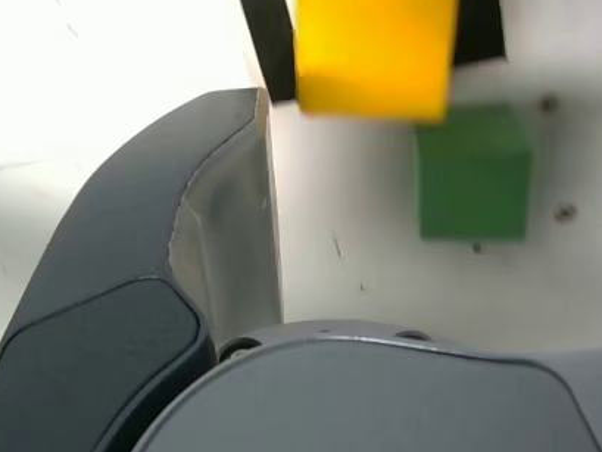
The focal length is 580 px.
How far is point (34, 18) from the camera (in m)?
0.25
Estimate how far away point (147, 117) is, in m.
0.27
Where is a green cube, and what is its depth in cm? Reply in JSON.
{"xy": [474, 158], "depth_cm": 20.5}
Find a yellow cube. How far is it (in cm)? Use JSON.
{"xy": [376, 6], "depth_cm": 14.6}
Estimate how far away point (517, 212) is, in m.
0.21
